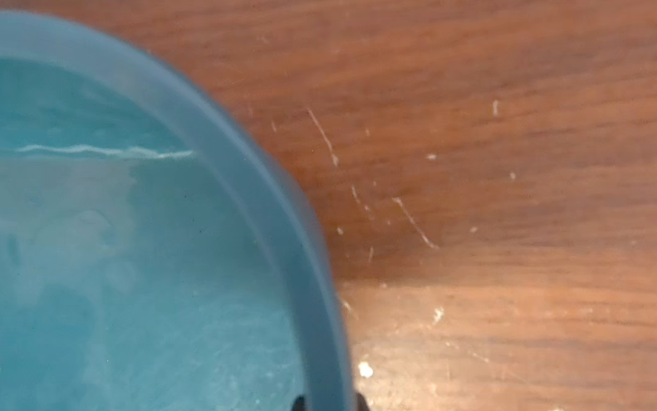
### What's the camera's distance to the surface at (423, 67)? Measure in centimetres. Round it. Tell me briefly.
About 11 cm.

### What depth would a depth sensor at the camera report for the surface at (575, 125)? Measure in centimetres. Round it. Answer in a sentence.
It's about 11 cm away.

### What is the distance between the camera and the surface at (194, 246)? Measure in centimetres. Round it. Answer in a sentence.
I'd say 12 cm.

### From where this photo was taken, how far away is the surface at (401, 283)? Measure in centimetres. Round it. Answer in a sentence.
It's 12 cm away.

